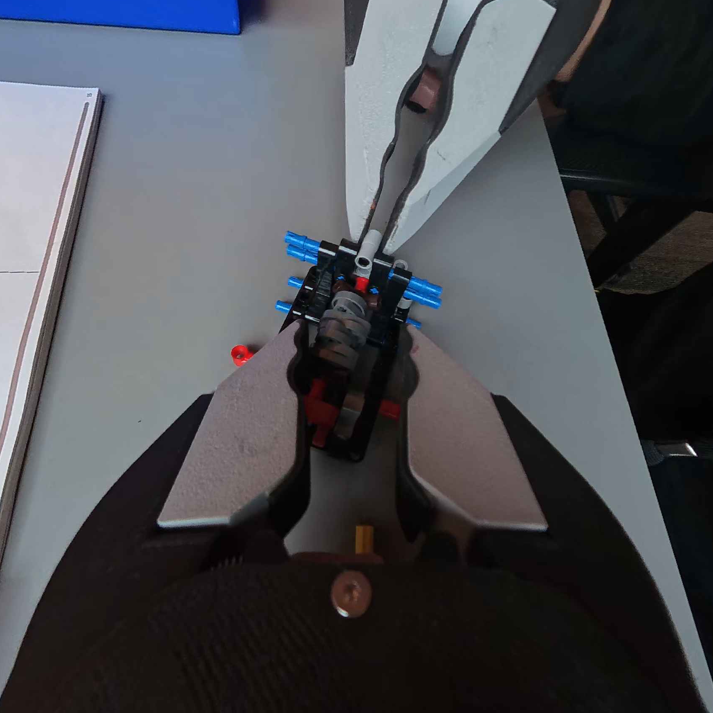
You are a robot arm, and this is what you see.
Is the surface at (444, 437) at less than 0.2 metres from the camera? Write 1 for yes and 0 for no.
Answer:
1
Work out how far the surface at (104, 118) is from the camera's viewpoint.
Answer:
0.206 metres
